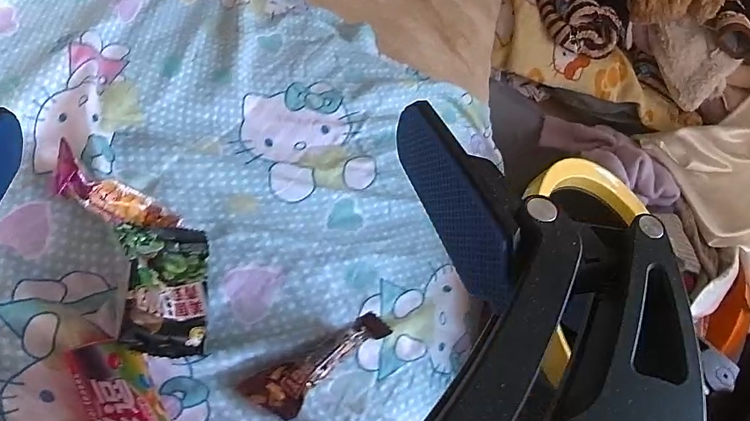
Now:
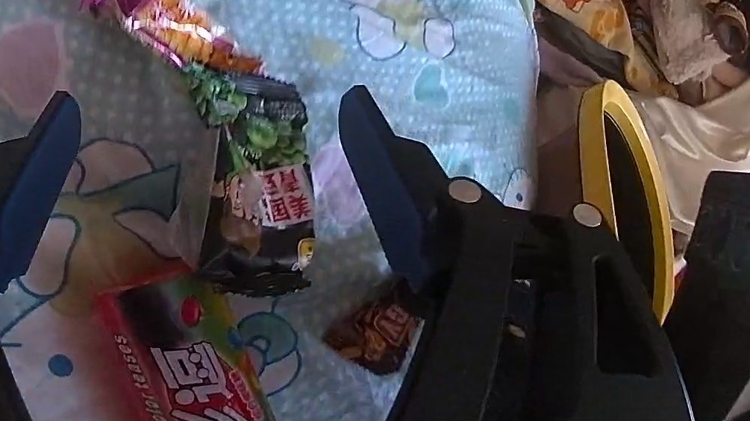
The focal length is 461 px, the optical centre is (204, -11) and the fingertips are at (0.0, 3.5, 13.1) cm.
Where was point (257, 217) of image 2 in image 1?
[159, 312]
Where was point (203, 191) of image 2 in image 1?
[122, 296]
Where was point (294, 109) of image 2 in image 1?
[199, 248]
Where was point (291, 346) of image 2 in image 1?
[203, 398]
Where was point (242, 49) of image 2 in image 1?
[169, 211]
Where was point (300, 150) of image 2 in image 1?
[202, 274]
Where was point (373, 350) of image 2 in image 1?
[274, 399]
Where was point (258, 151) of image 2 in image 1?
[171, 275]
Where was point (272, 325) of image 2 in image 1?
[190, 385]
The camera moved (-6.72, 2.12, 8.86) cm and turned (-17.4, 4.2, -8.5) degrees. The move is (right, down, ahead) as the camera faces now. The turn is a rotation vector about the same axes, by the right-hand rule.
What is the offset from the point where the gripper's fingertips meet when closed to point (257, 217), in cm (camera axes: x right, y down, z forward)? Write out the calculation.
In image 1: (159, 312)
Lens distortion: too large to triangulate
Depth by eye ≈ 11.7 cm
Right of the camera ≈ 1.5 cm
Down from the camera ≈ 6.4 cm
Offset = (right, down, depth) - fingertips = (1.5, 6.4, 11.7) - (0.0, 3.5, 13.1) = (1.5, 2.9, -1.4) cm
If I closed now, would that point be between the fingertips? no
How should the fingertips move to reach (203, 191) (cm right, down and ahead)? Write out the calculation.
In image 1: (122, 296)
Lens distortion: too large to triangulate
Depth by eye ≈ 11.4 cm
Right of the camera ≈ 0.0 cm
Down from the camera ≈ 5.4 cm
Offset = (right, down, depth) - fingertips = (0.0, 5.4, 11.4) - (0.0, 3.5, 13.1) = (0.0, 1.9, -1.7) cm
If I closed now, would that point be between the fingertips? maybe
